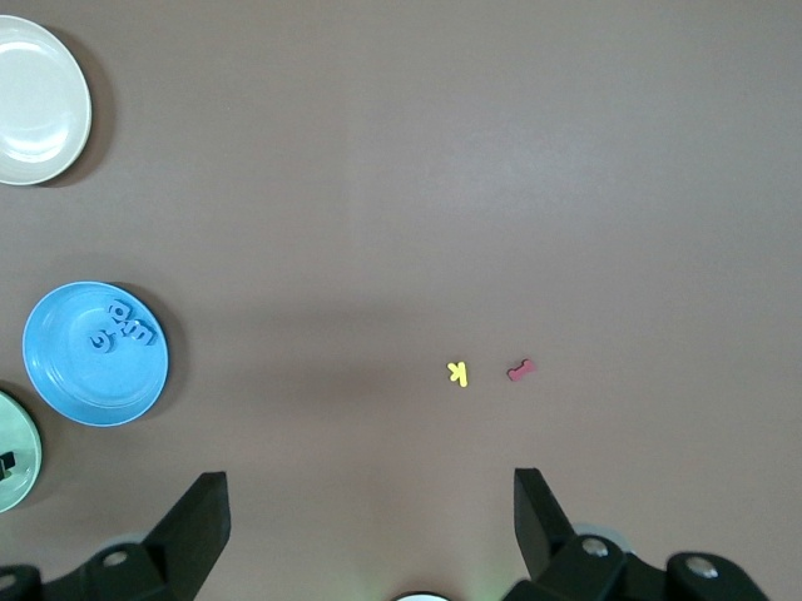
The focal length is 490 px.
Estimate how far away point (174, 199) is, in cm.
62.8
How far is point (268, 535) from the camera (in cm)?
69.6
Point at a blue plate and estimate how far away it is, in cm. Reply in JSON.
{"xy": [93, 343], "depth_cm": 65.4}
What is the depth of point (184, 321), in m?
0.65
